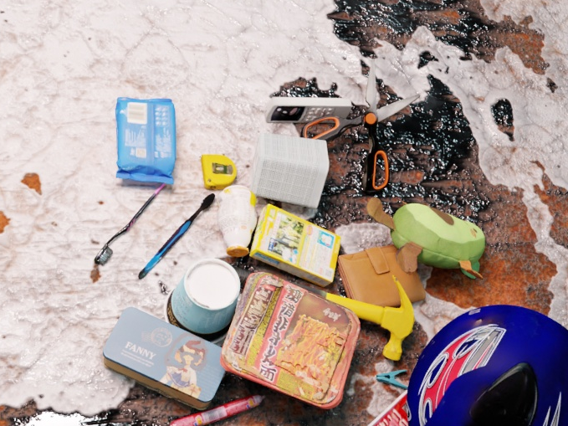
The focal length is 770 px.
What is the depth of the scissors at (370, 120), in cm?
132.2
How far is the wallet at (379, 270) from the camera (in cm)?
127.1
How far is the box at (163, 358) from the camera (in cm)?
109.8
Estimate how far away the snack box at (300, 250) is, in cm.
122.7
